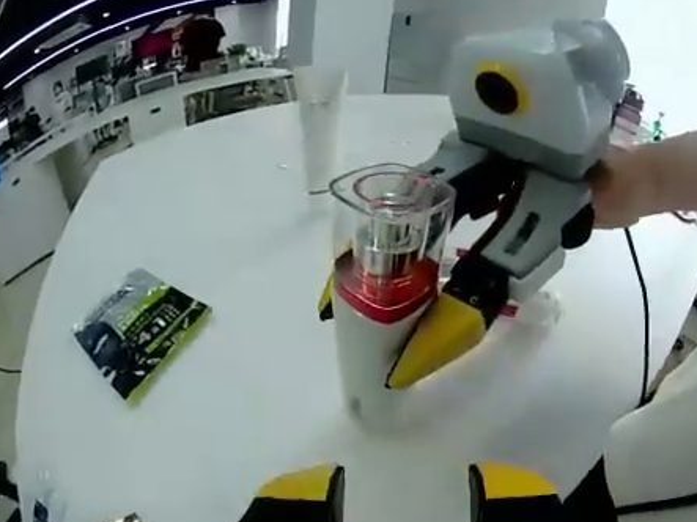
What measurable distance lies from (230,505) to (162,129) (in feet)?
7.655

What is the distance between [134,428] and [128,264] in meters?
0.233

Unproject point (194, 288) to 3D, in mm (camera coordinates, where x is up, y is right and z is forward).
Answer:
(-23, -160, 318)

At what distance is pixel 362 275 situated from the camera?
127 mm

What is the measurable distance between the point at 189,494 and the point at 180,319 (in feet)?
0.526

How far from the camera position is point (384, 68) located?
2612 mm

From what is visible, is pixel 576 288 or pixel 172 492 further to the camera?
pixel 576 288

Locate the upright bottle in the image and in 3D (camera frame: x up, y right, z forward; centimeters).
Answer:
(384,294), at (-1.3, 1.4, 12.5)

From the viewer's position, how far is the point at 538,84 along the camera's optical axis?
10.5cm

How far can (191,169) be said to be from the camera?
58.9 cm

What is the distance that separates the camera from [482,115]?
5.71 inches

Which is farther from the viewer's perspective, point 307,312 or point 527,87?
point 307,312

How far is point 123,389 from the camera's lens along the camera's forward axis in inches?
8.70

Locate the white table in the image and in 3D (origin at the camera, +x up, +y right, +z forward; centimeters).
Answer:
(199,436), at (-11.7, -11.2, 19.6)

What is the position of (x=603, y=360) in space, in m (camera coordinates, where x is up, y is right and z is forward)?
(-0.086, 0.236, 0.232)

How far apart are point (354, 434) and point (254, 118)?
0.907 m

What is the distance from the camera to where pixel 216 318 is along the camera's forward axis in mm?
284

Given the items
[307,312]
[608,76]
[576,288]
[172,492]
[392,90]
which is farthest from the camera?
[392,90]

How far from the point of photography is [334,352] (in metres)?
0.253
